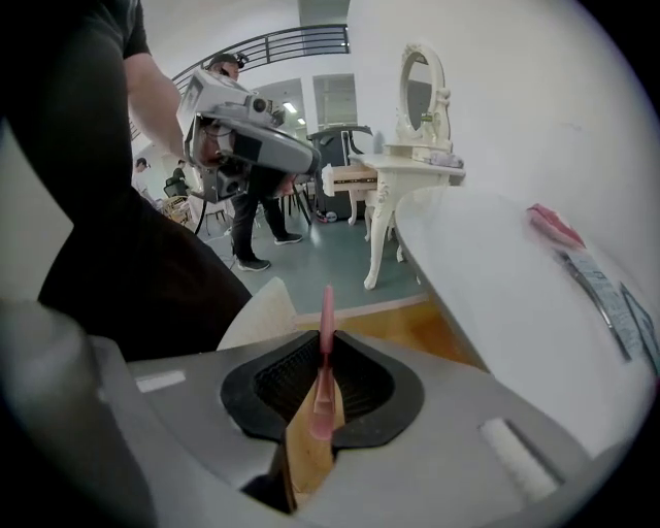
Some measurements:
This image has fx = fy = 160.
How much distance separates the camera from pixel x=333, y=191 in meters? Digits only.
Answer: 0.733
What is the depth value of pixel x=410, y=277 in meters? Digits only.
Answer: 1.060
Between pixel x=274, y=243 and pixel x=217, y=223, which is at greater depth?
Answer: pixel x=217, y=223
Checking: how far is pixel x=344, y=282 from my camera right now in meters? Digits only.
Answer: 1.108
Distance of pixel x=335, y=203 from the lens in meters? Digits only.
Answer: 1.784
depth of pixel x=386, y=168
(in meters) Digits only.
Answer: 0.574
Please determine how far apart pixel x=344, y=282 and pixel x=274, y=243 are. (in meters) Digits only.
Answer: 0.941
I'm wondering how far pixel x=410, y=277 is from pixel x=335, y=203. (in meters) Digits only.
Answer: 1.202
